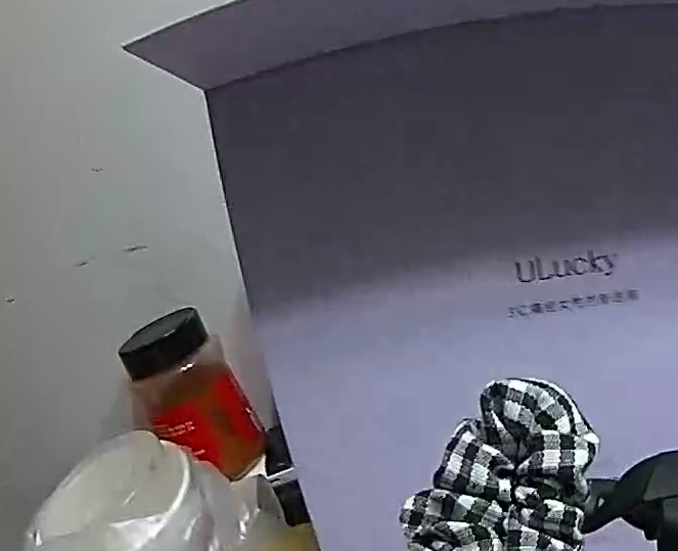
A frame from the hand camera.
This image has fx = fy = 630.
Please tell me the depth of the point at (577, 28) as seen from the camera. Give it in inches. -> approx. 7.5 in
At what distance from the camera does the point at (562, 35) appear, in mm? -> approx. 193 mm
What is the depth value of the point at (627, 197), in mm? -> approx. 194 mm
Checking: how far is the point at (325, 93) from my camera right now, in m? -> approx. 0.213 m
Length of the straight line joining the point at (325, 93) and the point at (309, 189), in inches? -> approx. 1.3 in
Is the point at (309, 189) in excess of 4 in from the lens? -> yes
